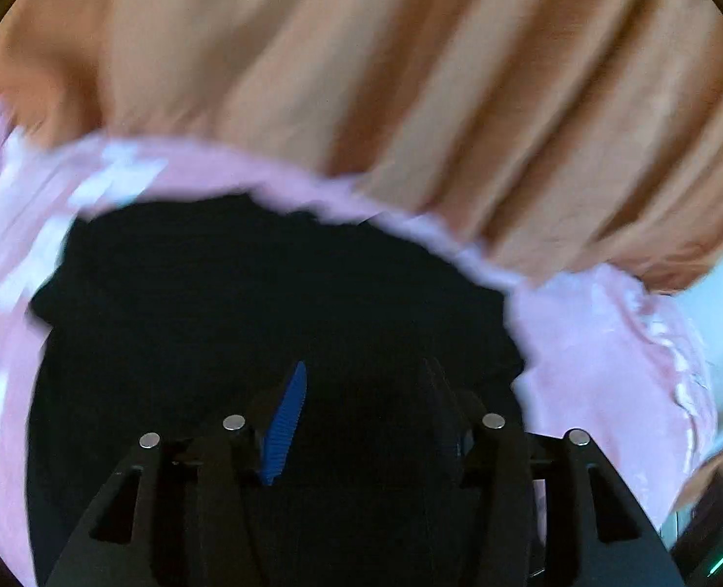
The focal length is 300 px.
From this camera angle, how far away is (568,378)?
12.07 inches

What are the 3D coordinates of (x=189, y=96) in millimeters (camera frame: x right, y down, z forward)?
(-175, -199, 218)

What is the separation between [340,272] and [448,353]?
0.387 ft

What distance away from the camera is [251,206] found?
27.2 centimetres

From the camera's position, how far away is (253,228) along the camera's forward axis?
256 millimetres

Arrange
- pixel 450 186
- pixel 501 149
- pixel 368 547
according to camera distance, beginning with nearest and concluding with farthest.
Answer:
pixel 368 547
pixel 501 149
pixel 450 186

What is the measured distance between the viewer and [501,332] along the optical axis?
28.7 cm

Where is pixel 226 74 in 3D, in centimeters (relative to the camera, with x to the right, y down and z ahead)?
(-13.1, -21.1, 21.2)

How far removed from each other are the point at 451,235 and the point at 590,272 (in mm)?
421

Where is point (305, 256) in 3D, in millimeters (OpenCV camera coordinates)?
(-49, -32, 259)

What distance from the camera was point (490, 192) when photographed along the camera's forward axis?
1.004ft

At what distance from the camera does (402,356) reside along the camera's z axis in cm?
23.1

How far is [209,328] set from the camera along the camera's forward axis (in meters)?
0.185

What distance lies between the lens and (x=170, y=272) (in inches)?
7.77

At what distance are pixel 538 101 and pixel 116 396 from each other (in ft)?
1.399

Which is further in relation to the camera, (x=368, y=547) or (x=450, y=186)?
(x=450, y=186)

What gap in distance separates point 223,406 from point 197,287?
9.2cm

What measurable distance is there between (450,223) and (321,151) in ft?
0.599

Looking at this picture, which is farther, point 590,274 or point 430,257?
point 590,274

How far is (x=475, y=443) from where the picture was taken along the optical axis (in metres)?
0.072

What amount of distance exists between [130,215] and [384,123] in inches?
10.74

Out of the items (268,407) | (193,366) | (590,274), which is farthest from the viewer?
(590,274)
